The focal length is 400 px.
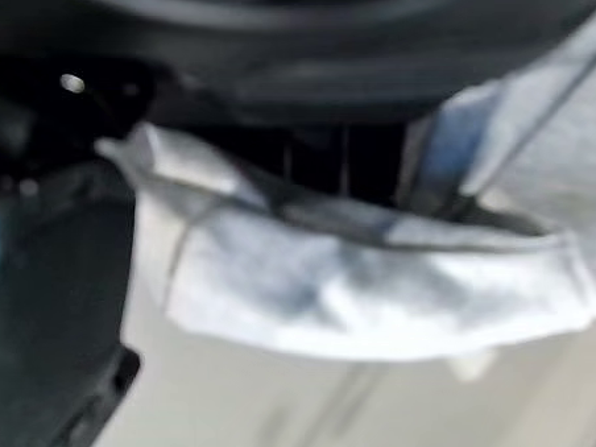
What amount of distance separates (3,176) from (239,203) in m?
0.05

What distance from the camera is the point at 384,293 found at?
8.3cm

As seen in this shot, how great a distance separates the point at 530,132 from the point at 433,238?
0.03 meters

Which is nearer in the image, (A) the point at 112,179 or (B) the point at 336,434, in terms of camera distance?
(A) the point at 112,179

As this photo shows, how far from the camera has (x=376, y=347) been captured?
93 mm

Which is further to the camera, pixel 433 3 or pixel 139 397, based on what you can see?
pixel 139 397

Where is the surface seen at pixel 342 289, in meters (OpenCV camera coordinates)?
(0.009, 0.014, 0.084)

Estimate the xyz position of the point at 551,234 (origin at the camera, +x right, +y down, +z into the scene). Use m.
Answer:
(0.054, 0.002, 0.083)

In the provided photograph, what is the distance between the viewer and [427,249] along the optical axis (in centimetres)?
8.4

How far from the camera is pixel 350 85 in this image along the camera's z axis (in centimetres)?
6.1

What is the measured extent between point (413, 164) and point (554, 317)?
0.04 metres

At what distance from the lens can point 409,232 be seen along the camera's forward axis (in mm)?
85

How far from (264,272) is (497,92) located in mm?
62

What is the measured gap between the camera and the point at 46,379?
60 millimetres

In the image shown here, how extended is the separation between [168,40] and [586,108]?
0.08 metres

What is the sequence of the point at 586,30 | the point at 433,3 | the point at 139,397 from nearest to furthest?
the point at 433,3 < the point at 586,30 < the point at 139,397

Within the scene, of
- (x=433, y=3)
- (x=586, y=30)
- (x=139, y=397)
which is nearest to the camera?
(x=433, y=3)

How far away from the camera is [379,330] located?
8.4 centimetres

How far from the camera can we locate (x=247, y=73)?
0.06 meters

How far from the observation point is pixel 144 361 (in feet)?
1.73

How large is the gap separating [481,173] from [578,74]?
27mm

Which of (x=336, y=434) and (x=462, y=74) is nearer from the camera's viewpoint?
(x=462, y=74)

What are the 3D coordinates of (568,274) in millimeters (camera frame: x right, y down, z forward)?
(55, 11, 80)
